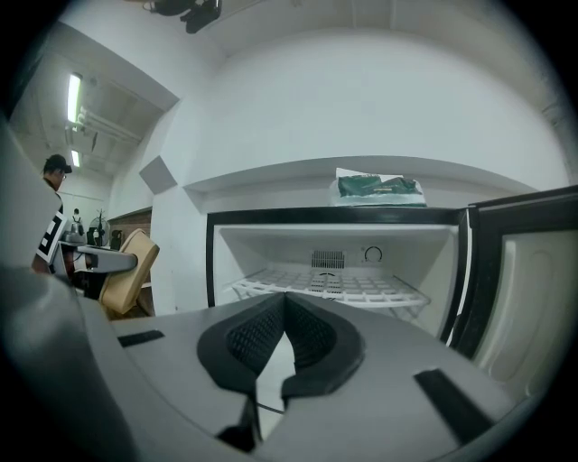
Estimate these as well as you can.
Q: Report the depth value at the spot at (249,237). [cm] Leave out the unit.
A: 30.3
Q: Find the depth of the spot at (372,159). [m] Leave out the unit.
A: 0.411
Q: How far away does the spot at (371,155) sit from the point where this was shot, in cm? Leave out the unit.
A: 39.3
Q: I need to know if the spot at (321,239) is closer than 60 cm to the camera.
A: Yes
